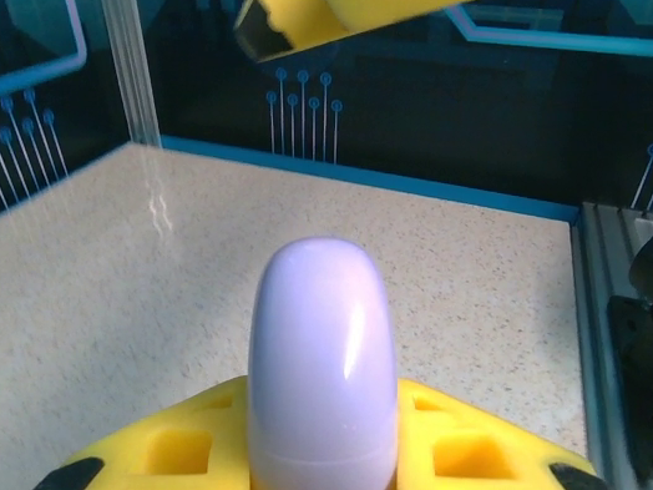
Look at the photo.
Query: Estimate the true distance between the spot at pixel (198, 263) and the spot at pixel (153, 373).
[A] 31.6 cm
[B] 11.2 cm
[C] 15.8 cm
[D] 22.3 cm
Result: [C] 15.8 cm
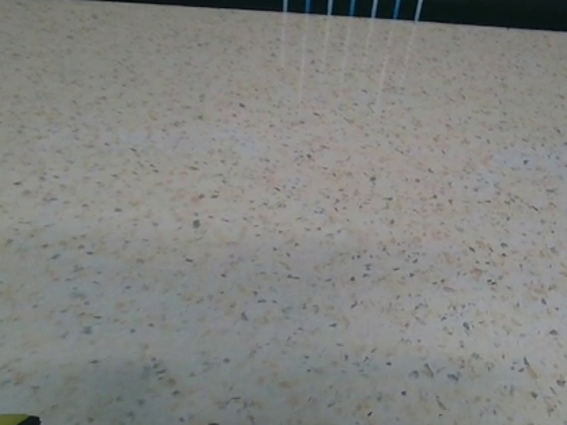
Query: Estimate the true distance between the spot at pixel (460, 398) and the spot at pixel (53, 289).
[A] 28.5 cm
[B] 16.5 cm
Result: [B] 16.5 cm
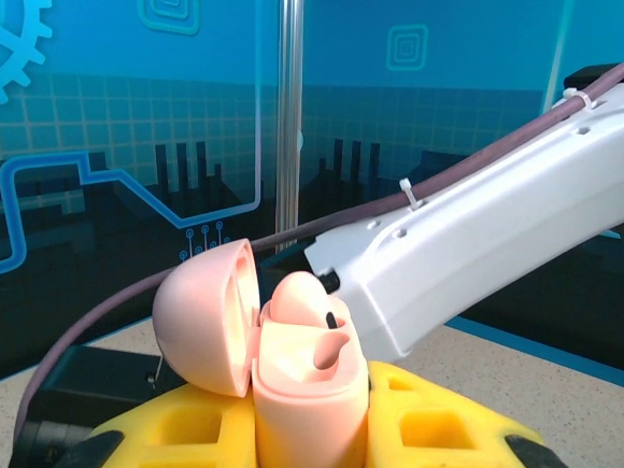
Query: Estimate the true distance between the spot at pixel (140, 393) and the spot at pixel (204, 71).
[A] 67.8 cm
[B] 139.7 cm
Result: [A] 67.8 cm
